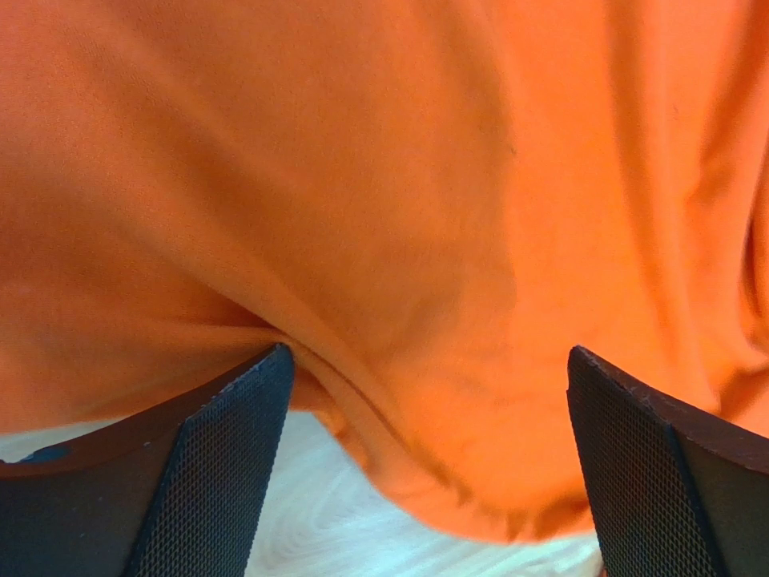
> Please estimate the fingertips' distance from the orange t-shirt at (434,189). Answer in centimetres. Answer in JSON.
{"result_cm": 5.0}
